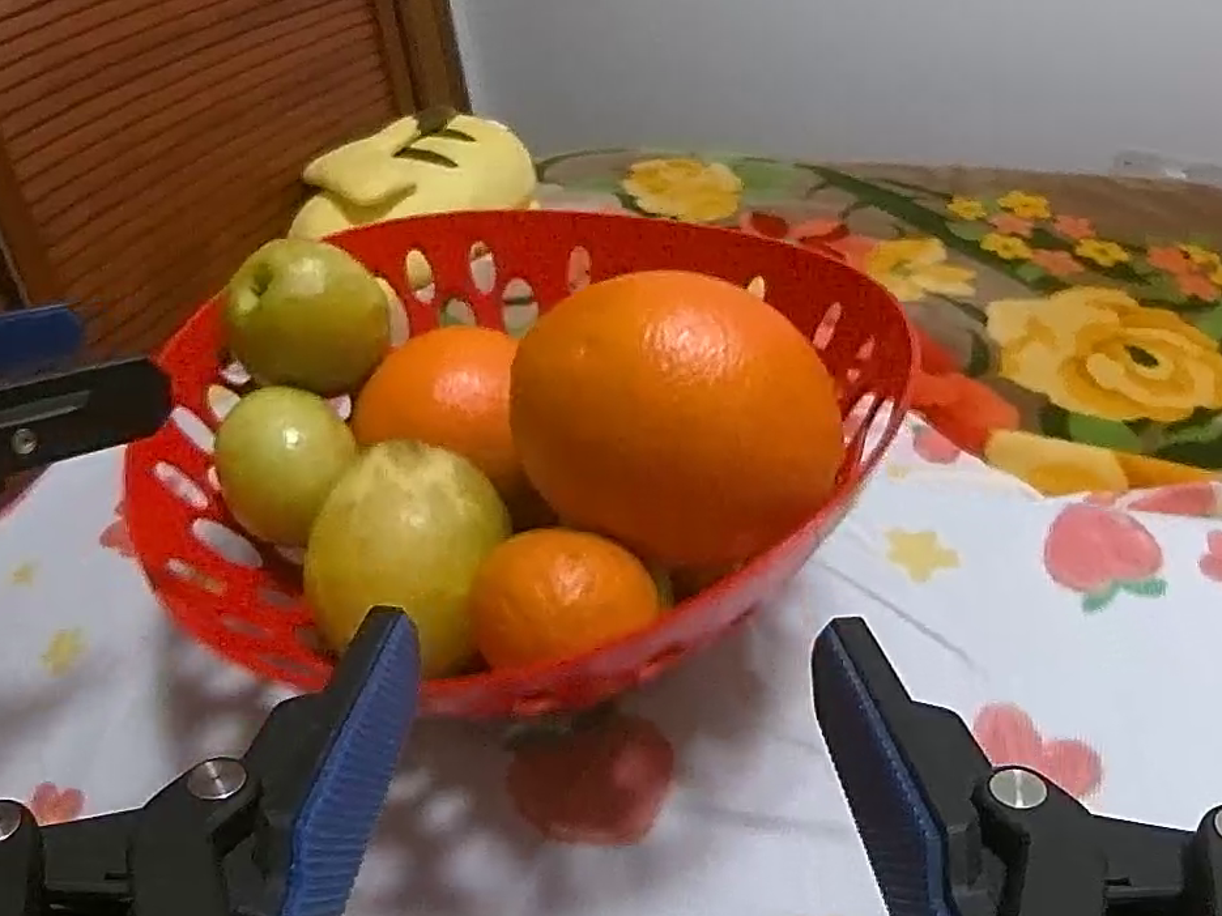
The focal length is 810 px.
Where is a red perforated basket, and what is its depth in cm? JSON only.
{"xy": [847, 322], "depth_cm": 24.6}
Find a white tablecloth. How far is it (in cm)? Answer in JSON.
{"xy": [1135, 727], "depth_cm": 19.6}
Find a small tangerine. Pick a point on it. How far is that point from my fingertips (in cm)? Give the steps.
Where the fingertips would meet: at (622, 636), depth ≈ 12.9 cm
Small tangerine: at (566, 596), depth ≈ 17.5 cm
Forward = object depth − fingertip depth = 17.5 − 12.9 = 4.6 cm
Right of the fingertips ≈ -1.2 cm
Down from the fingertips ≈ 0.4 cm
Total distance = √(forward² + right² + down²) = √(4.6² + (-1.2)² + 0.4²) = 4.8 cm
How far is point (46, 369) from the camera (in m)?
0.195
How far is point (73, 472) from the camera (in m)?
0.379
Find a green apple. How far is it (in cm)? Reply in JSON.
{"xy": [305, 315], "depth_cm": 24.6}
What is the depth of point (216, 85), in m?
0.853
